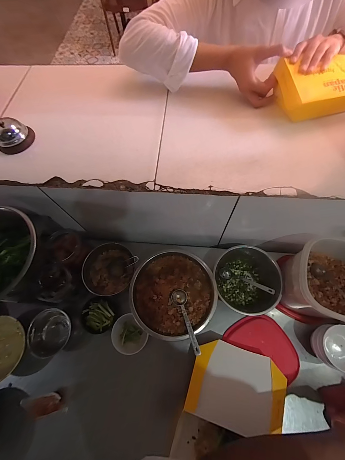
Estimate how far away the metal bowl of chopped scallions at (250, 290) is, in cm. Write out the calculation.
Edge pixels: (247, 245), (248, 316)
Real size: about 19.0 cm
Apparent size = sqrt((248 - 247)^2 + (316 - 245)^2) = 71 px
Focal length: about 210 px
Distance from the camera = focal length * real size / apparent size = 210 * 19.0 / 71 = 56.2 cm
